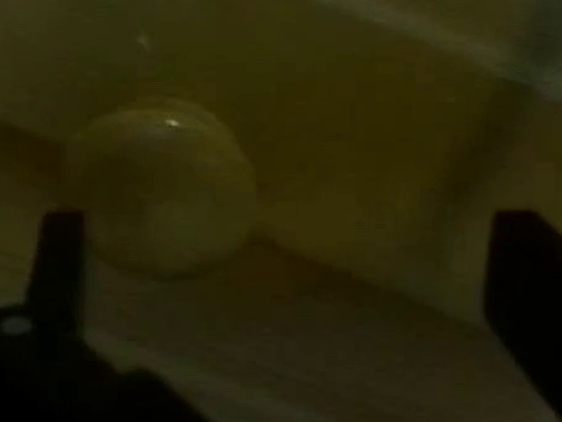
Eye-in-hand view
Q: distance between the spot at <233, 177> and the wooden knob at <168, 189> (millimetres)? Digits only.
14
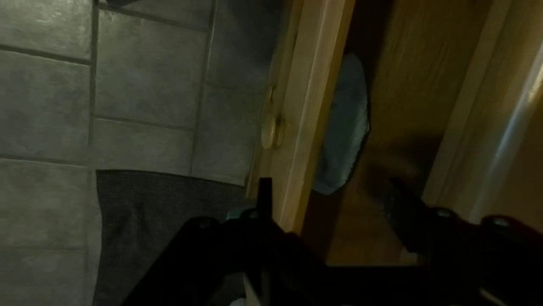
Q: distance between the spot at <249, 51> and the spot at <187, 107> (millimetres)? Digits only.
272
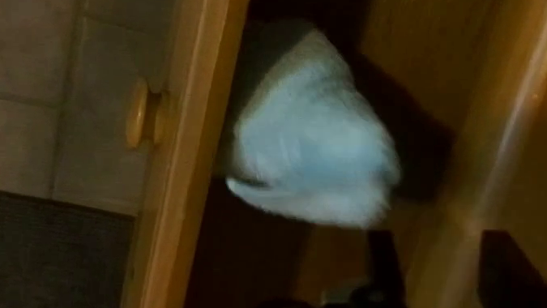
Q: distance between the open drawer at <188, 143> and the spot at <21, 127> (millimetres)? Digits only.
813
